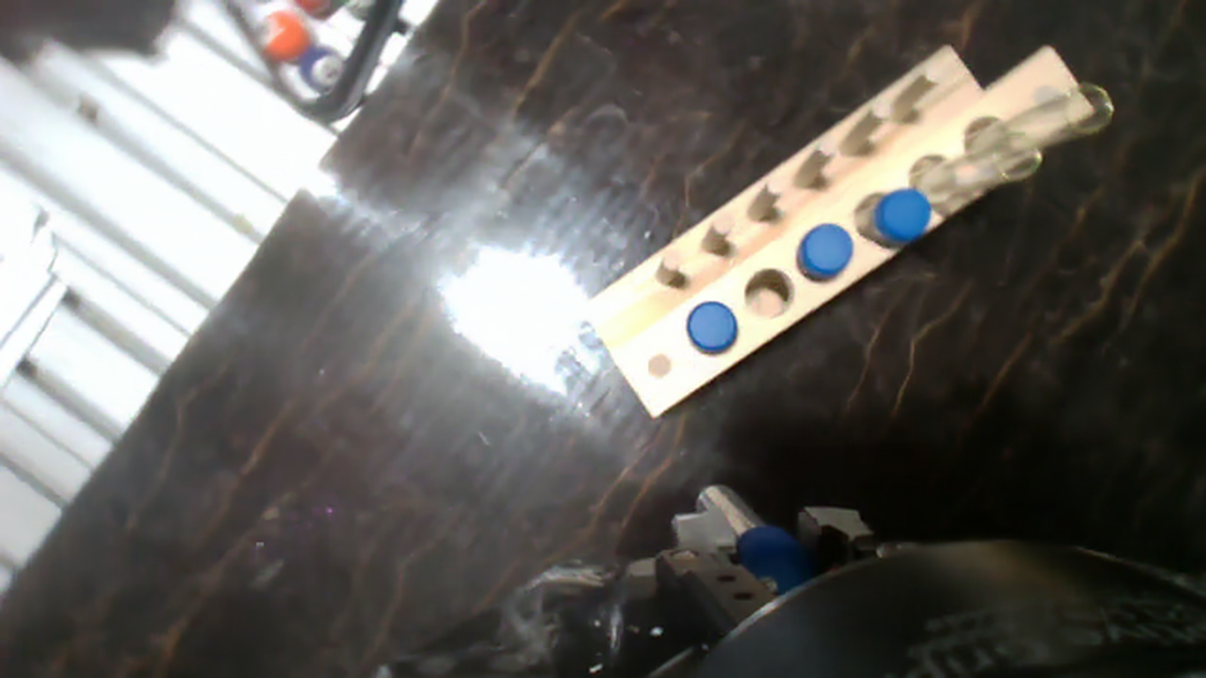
Q1. gripper aperture needed for the blue cap at (709, 321)? I need it in cm.
A1. roughly 2 cm

Q2. how far away is the test tube at (1075, 113) from the camera in this shot
I need it in cm.
A2. The camera is 29 cm from the test tube at (1075, 113).

Q3. How far is the test tube at (1075, 113) from the blue cap at (709, 321)? I need it in cm.
A3. Straight line: 15 cm.

